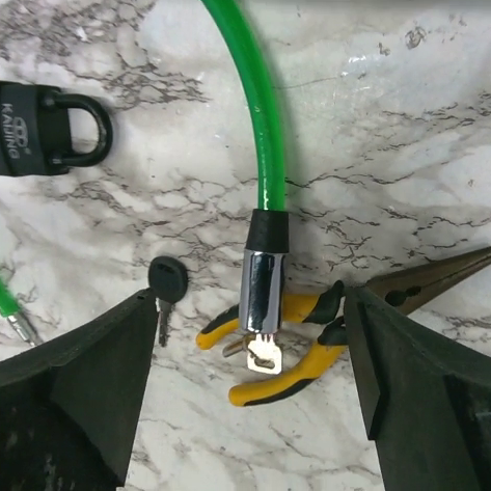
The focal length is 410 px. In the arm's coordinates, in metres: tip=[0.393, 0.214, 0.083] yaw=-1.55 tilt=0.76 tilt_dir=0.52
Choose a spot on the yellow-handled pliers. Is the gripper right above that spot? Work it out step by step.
Yellow-handled pliers: at (406, 289)
Where the gripper would land: (313, 256)
Gap right in the image ≈ 0.048 m
Gap up in the image ≈ -0.008 m
Image right, in the arm's axes = (cos(yaw), sin(yaw)) = (cos(-1.55), sin(-1.55)) = (0.021, -1.000)
Image up, in the arm's axes = (-sin(yaw), cos(yaw)) = (1.000, 0.021)
Move = gap right · image right + gap up · image up = 0.048 · (0.021, -1.000) + (-0.008) · (1.000, 0.021) = (-0.007, -0.048) m
Goal = tip + move = (0.393, 0.214) + (-0.007, -0.048) = (0.386, 0.166) m
Distance to move = √((-0.007)² + (-0.048)²) = 0.049 m
Lined up (within 0.02 m)? 0.049 ≥ 0.02, so no
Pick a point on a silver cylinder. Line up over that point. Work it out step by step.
Silver cylinder: at (263, 275)
Where the gripper would land: (313, 256)
Gap right in the image ≈ -0.013 m
Gap up in the image ≈ -0.003 m
Image right, in the arm's axes = (cos(yaw), sin(yaw)) = (cos(-1.55), sin(-1.55)) = (0.021, -1.000)
Image up, in the arm's axes = (-sin(yaw), cos(yaw)) = (1.000, 0.021)
Move = gap right · image right + gap up · image up = -0.013 · (0.021, -1.000) + (-0.003) · (1.000, 0.021) = (-0.003, 0.013) m
Goal = tip + move = (0.393, 0.214) + (-0.003, 0.013) = (0.390, 0.227) m
Distance to move = √((-0.003)² + 0.013²) = 0.013 m
Already lined up (within 0.02 m)? 0.013 < 0.02, so yes
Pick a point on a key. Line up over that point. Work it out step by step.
Key: at (168, 275)
Where the gripper would land: (313, 256)
Gap right in the image ≈ -0.088 m
Gap up in the image ≈ -0.018 m
Image right, in the arm's axes = (cos(yaw), sin(yaw)) = (cos(-1.55), sin(-1.55)) = (0.021, -1.000)
Image up, in the arm's axes = (-sin(yaw), cos(yaw)) = (1.000, 0.021)
Move = gap right · image right + gap up · image up = -0.088 · (0.021, -1.000) + (-0.018) · (1.000, 0.021) = (-0.020, 0.088) m
Goal = tip + move = (0.393, 0.214) + (-0.020, 0.088) = (0.373, 0.302) m
Distance to move = √((-0.020)² + 0.088²) = 0.090 m
Already lined up (within 0.02 m)? 0.090 ≥ 0.02, so no
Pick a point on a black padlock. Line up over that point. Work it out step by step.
Black padlock: at (23, 121)
Where the gripper would land: (313, 256)
Gap right in the image ≈ -0.166 m
Gap up in the image ≈ 0.072 m
Image right, in the arm's axes = (cos(yaw), sin(yaw)) = (cos(-1.55), sin(-1.55)) = (0.021, -1.000)
Image up, in the arm's axes = (-sin(yaw), cos(yaw)) = (1.000, 0.021)
Move = gap right · image right + gap up · image up = -0.166 · (0.021, -1.000) + 0.072 · (1.000, 0.021) = (0.069, 0.168) m
Goal = tip + move = (0.393, 0.214) + (0.069, 0.168) = (0.462, 0.382) m
Distance to move = √(0.069² + 0.168²) = 0.182 m
Already lined up (within 0.02 m)? 0.182 ≥ 0.02, so no
